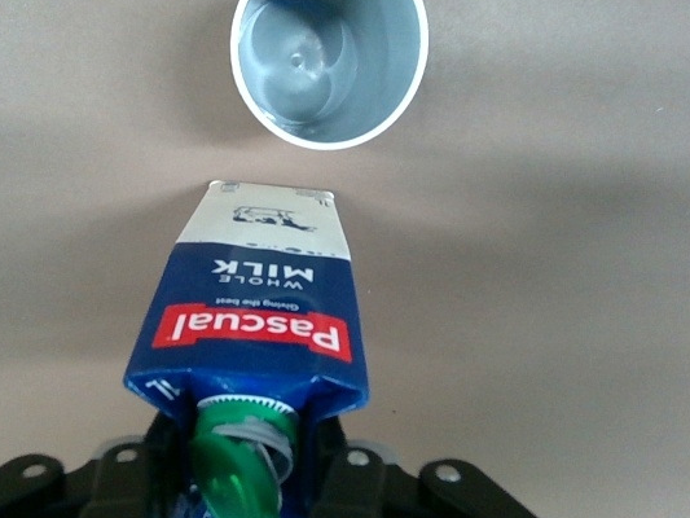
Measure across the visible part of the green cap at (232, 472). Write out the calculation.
Actual size ≈ 2.3 cm
Opposite edges: (192, 466), (277, 480)
Size in pixels = √((277 - 192)² + (480 - 466)²) = 86 px
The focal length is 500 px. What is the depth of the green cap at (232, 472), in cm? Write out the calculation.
Distance from the camera = focal length × actual size / size in pixels = 500 × 2.3 / 86 = 13.4 cm
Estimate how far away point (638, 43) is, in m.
0.312
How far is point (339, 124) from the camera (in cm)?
25.7
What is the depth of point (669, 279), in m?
0.362
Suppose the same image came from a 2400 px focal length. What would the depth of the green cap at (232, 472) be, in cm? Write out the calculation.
Distance from the camera = focal length × actual size / size in pixels = 2400 × 2.3 / 86 = 64.2 cm
